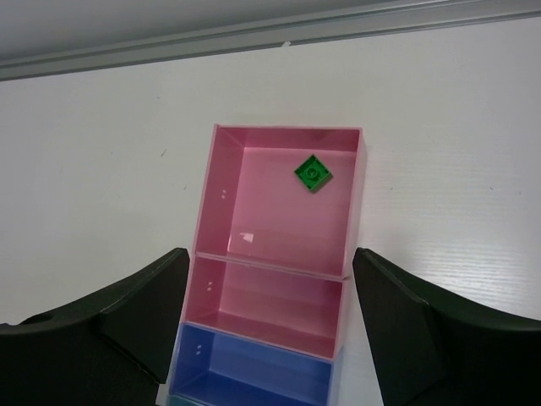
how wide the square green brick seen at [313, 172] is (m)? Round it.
about 0.03 m
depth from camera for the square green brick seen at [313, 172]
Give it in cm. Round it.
about 40 cm
